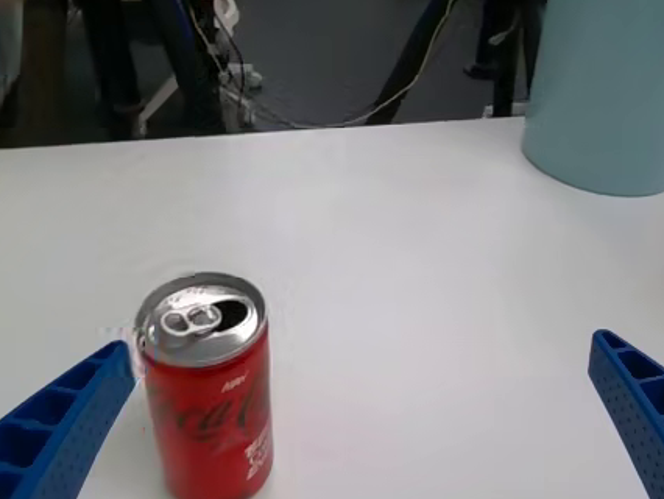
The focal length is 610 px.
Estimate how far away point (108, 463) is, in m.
0.30
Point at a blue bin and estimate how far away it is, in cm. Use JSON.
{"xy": [635, 46], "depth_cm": 46.9}
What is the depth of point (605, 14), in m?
0.47
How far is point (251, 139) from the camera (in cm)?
59.2
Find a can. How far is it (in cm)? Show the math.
Position in the image: (206, 392)
Edge pixels: (146, 396), (271, 390)
Apparent span = √((271 - 146)² + (396 - 390)²) = 125 px
Physical span ≈ 5.1 cm
Depth = focal length · physical span / apparent span = 610 · 5.1 / 125 = 24.9 cm
